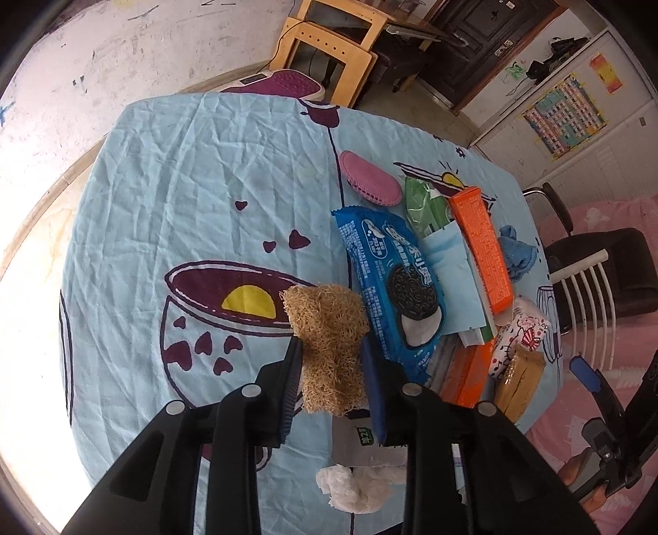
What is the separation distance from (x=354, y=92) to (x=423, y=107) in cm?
104.0

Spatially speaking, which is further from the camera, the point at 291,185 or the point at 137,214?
the point at 291,185

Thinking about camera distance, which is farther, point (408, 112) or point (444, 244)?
point (408, 112)

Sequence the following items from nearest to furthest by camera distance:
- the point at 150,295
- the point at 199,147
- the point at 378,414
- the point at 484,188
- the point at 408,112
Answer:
1. the point at 378,414
2. the point at 150,295
3. the point at 199,147
4. the point at 484,188
5. the point at 408,112

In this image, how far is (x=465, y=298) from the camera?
0.150m

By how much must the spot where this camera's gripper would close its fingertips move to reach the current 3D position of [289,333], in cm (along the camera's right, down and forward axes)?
(-2.4, -0.4, 1.5)

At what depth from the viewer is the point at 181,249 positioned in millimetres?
136

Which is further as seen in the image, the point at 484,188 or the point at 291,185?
the point at 484,188

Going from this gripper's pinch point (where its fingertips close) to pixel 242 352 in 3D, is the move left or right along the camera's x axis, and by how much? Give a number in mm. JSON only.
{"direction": "left", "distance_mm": 49}

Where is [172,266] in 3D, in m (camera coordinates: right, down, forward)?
(-0.095, -0.008, 0.131)

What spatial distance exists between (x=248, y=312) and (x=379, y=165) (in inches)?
6.78

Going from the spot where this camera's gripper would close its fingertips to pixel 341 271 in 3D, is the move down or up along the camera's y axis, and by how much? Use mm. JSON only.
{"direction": "up", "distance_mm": 41}

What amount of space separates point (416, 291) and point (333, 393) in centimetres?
7.6

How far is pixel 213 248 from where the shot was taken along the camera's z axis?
0.470 ft

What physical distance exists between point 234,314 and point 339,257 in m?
0.079

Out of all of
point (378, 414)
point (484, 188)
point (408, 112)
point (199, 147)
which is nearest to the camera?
point (378, 414)

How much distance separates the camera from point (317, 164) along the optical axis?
0.620 ft

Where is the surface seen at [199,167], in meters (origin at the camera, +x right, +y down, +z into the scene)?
(-0.095, -0.082, 0.153)

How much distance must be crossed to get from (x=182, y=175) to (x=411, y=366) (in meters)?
0.197

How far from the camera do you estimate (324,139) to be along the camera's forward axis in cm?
20.1

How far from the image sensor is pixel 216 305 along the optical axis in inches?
5.32

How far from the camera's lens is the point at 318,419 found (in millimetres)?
136

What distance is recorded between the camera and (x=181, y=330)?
12.3 centimetres

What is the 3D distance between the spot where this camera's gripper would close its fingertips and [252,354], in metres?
0.045

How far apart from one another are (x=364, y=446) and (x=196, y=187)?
189 mm

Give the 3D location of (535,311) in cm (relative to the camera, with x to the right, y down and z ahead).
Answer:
(18.5, 2.8, 17.2)

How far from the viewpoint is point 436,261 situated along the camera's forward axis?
163 millimetres
